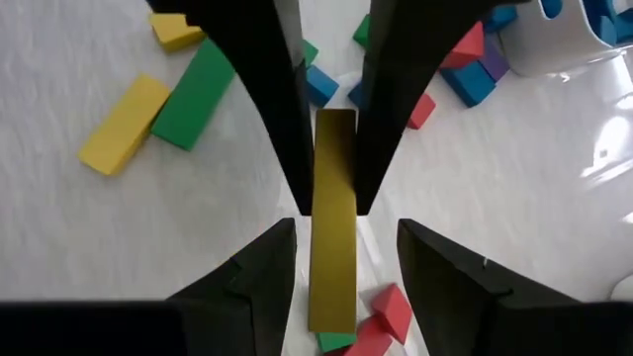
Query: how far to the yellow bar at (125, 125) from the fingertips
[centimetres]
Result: It measures 19.6 cm.
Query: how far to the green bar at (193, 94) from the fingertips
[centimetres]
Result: It measures 18.4 cm.
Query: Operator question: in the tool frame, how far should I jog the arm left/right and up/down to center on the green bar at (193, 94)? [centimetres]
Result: Shift 10.2 cm left and 3.0 cm up.
